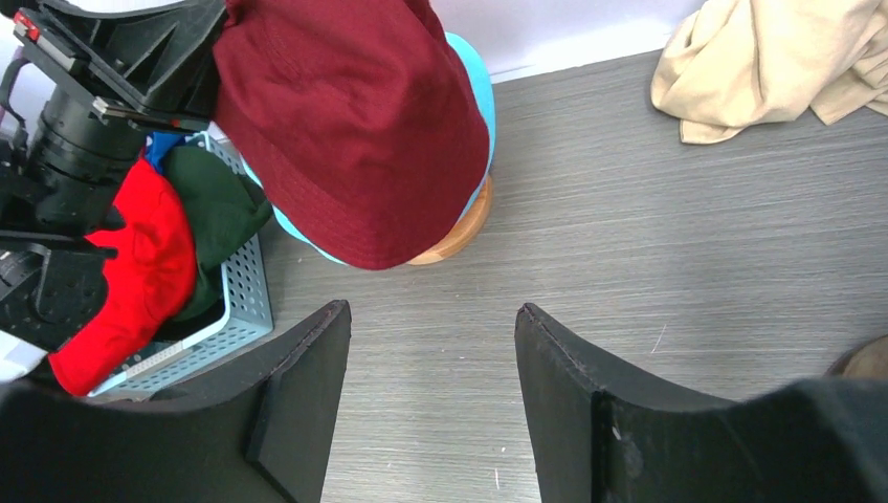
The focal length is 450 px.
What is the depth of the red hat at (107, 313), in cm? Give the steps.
Real size ≈ 22.9 cm
Endpoints: (61, 386), (179, 203)
Apparent size = √((179 - 61)² + (386 - 203)²) = 218 px
Distance from the camera = focal length × real size / apparent size = 450 × 22.9 / 218 = 47.3 cm
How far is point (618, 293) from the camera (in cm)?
41.5
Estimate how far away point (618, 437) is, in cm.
6.6
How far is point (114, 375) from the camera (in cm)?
49.7
